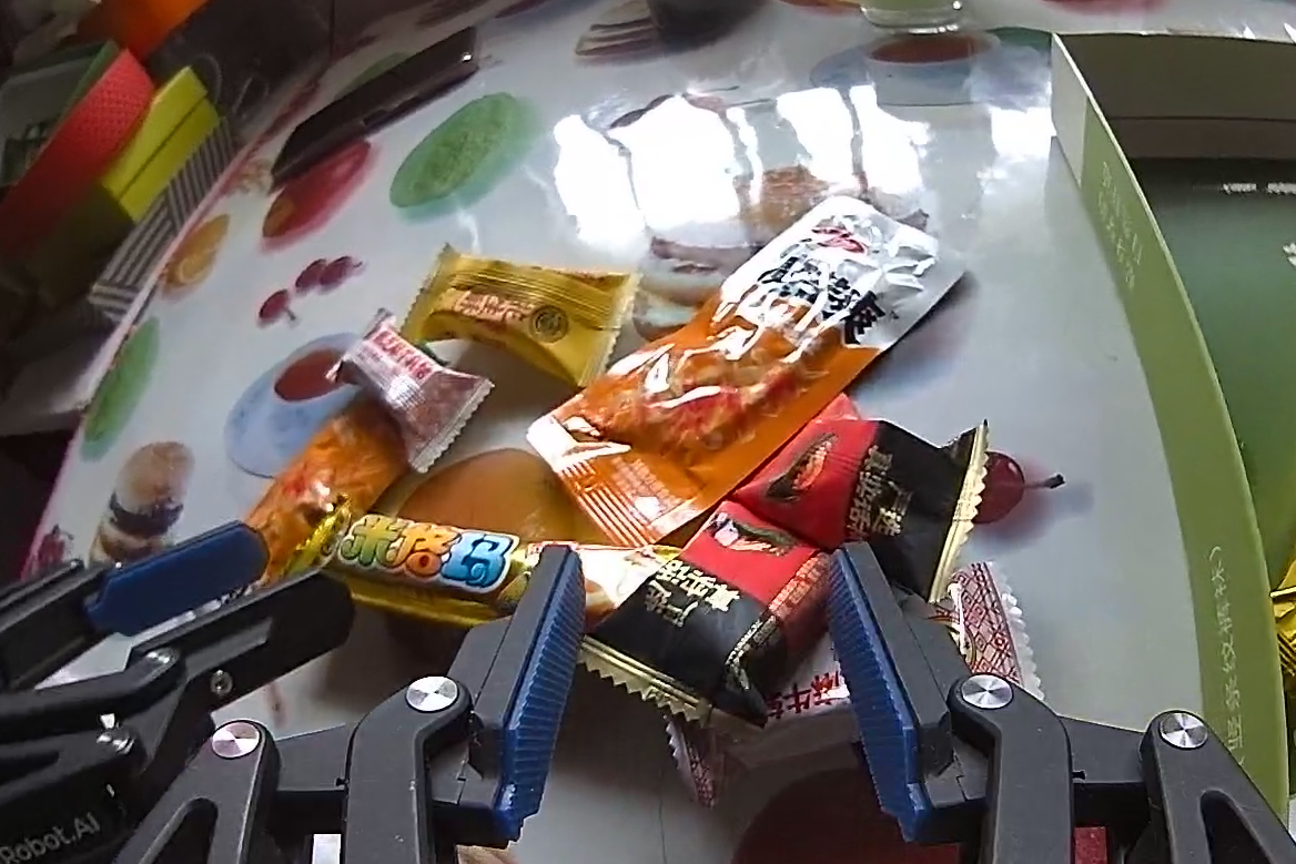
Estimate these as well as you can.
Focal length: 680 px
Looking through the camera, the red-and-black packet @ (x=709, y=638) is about 10.9 centimeters away.
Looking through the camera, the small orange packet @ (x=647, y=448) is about 16.9 centimeters away.
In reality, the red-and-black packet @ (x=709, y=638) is 2.9 centimeters wide.
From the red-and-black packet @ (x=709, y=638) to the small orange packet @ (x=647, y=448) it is 6.7 centimeters.
